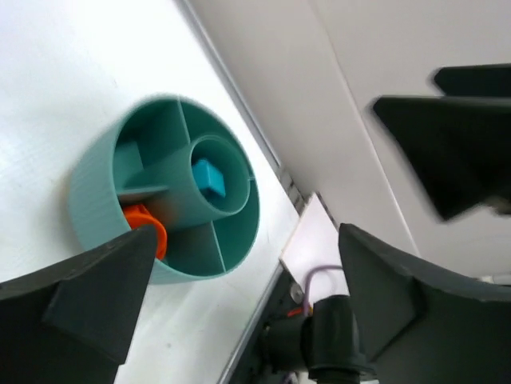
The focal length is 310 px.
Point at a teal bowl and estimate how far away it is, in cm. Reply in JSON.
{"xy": [140, 159], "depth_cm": 29.3}
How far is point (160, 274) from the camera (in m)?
0.22
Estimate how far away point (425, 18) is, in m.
0.42
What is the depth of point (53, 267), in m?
0.09
